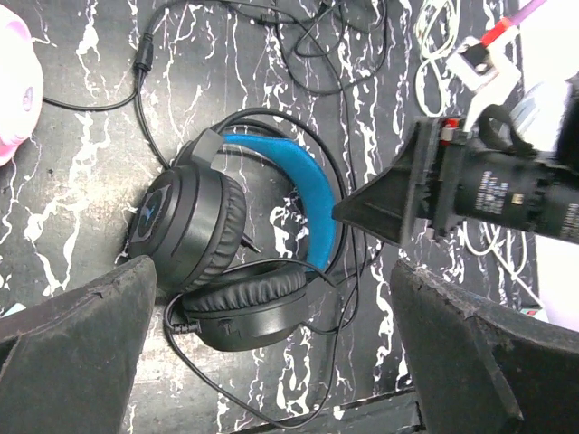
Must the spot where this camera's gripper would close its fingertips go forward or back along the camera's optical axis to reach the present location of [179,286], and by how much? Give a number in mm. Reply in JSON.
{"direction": "forward", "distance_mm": 125}

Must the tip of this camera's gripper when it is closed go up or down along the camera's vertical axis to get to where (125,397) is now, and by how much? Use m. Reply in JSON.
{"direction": "down", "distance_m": 0.037}

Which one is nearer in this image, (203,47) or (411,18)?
(203,47)

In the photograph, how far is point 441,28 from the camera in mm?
602

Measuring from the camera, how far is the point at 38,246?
0.951 feet

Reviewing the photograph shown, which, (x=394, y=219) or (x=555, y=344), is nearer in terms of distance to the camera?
(x=555, y=344)

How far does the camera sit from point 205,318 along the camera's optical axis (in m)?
0.288

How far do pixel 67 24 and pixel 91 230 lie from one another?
0.171 m

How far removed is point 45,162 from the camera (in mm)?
298

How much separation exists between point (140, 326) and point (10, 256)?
21.6 centimetres

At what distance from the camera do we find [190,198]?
0.876 feet

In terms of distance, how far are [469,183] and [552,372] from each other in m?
0.254

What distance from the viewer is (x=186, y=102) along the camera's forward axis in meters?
0.367

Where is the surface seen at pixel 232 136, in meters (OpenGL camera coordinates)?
(-0.054, 0.075, -0.369)

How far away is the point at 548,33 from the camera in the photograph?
0.752 meters

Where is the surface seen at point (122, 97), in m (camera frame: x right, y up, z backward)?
(-0.145, 0.104, -0.335)

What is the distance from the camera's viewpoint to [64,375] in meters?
0.084

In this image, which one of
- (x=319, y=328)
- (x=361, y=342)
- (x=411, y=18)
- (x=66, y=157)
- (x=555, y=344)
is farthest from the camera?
(x=411, y=18)

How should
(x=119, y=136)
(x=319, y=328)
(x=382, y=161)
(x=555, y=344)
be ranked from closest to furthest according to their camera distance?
(x=555, y=344), (x=119, y=136), (x=319, y=328), (x=382, y=161)

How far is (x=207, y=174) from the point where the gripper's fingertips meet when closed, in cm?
15.2

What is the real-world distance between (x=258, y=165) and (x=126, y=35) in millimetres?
168

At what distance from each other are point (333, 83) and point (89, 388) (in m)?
0.439

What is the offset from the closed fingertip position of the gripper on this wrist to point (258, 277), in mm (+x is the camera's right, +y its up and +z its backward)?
(-17, -27, -149)

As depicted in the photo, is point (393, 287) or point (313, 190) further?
point (313, 190)

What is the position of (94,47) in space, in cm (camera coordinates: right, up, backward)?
(-16.6, 14.4, -32.6)

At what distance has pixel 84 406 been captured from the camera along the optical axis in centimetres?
9.3

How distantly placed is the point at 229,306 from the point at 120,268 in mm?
165
